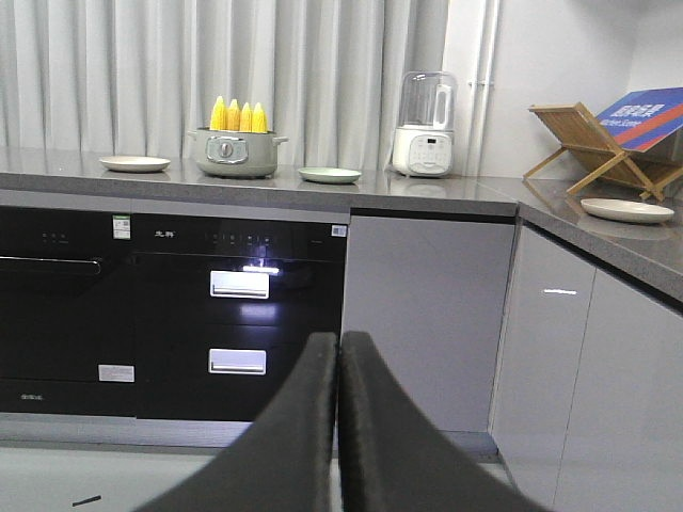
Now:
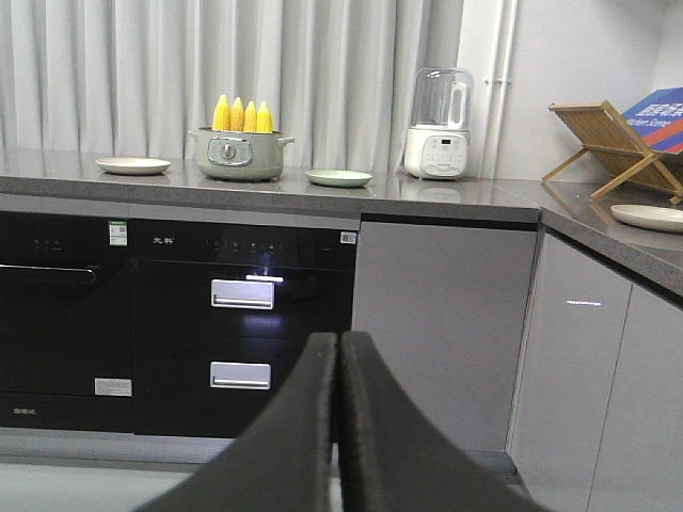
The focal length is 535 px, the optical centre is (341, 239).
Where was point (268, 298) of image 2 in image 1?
[264, 288]
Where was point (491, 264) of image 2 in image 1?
[473, 255]
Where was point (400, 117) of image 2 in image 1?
[389, 118]
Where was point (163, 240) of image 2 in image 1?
[165, 233]
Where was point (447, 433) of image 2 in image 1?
[433, 415]
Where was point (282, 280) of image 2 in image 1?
[277, 270]
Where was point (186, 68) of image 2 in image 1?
[183, 71]
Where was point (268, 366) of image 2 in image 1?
[264, 352]
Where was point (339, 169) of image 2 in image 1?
[330, 166]
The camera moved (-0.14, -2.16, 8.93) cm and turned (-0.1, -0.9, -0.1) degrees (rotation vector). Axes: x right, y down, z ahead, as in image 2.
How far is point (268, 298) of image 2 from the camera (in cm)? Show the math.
Match in image 1: (264, 288)
Lens distortion: small
Corrected for the turn = (264, 288) rotated by (0.1, 0.9, 0.1) degrees = (272, 287)
Shift in y = 287 - 298 = -11 px
Pixels from centre = 287 - 239 = 48 px
Depth = (focal length × move down - pixels from centre × move ahead) / shift = (535 × (-2.16) - 48 × 8.93) / (-11) = (-1155.6 - 428.64) / (-11) = -1584.24 / (-11) = 144.0 cm
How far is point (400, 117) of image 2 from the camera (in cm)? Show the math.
Match in image 1: (389, 118)
Lens distortion: small
Corrected for the turn = (389, 118) rotated by (0.1, 0.9, 0.1) degrees = (398, 117)
Shift in x = 398 - 400 = -2 px, too small to triangulate
Depth by eye ≈ 192.9 cm
